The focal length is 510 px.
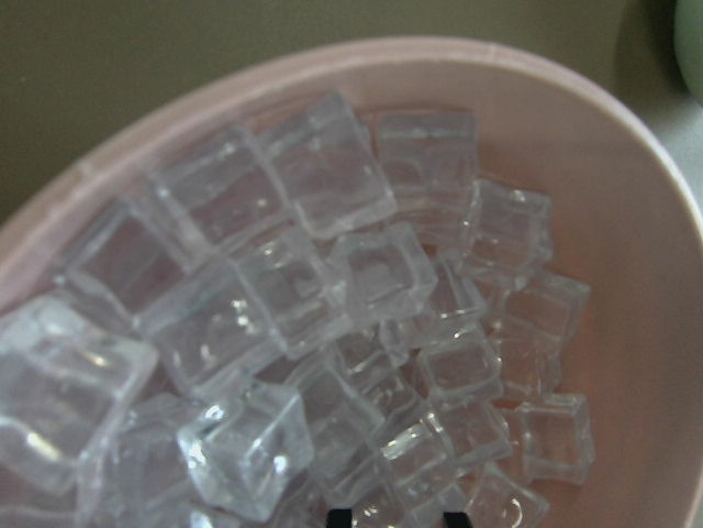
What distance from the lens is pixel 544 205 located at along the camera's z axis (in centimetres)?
16.9

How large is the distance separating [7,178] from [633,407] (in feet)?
0.725

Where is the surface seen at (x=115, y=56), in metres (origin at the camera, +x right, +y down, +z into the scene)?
(-0.078, -0.068, 0.167)

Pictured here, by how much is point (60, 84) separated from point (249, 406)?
117 mm

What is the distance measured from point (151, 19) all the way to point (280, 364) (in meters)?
0.123

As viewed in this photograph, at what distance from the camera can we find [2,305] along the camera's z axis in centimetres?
10.6

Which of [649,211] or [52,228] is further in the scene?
[649,211]

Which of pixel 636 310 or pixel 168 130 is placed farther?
pixel 636 310

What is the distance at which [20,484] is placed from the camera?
0.373ft

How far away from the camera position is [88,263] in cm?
11.9

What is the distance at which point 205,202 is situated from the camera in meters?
0.127

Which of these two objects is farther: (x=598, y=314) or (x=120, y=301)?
(x=598, y=314)

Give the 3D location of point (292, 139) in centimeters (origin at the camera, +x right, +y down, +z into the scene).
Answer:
(-1.6, -3.2, 13.3)

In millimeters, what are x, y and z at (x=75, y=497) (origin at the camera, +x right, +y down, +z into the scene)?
(-67, 56, 121)

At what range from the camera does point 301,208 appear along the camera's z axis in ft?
0.465

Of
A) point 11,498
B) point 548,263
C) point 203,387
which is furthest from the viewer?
point 548,263

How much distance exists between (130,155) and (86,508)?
0.087 m

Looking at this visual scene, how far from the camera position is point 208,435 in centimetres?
14.6

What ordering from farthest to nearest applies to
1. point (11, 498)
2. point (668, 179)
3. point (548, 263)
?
point (548, 263) > point (668, 179) > point (11, 498)

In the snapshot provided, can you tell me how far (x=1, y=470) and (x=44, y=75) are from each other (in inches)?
4.57

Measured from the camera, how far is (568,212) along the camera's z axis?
17.8cm

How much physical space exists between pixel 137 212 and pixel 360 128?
0.204 ft

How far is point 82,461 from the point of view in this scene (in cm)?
11.7
